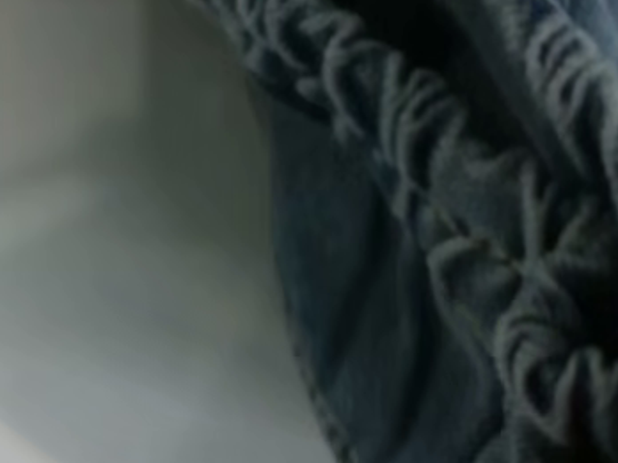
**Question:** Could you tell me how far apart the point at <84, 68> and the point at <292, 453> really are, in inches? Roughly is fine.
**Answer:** 5

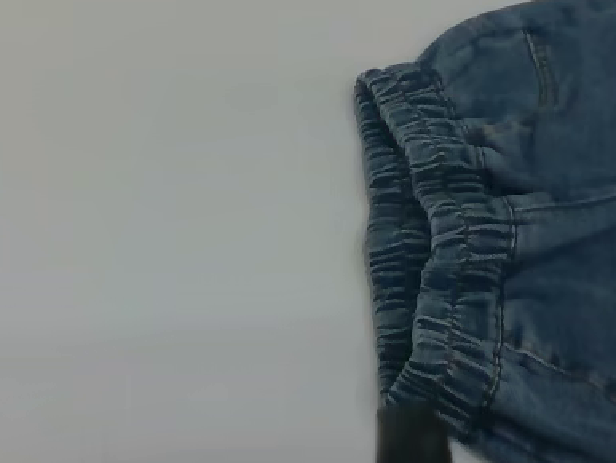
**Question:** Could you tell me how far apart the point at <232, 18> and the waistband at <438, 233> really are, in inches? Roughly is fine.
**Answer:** 9

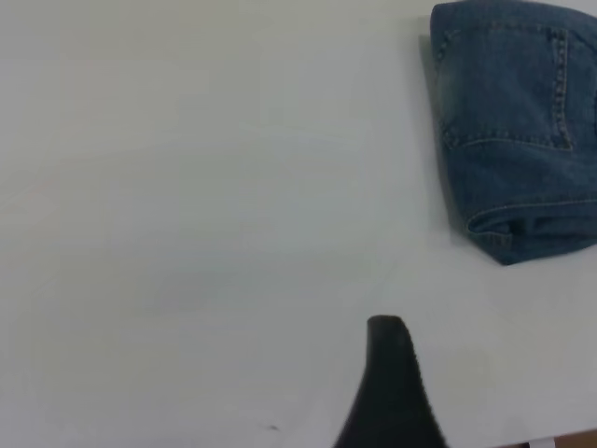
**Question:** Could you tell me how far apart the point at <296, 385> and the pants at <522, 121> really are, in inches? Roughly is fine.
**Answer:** 11

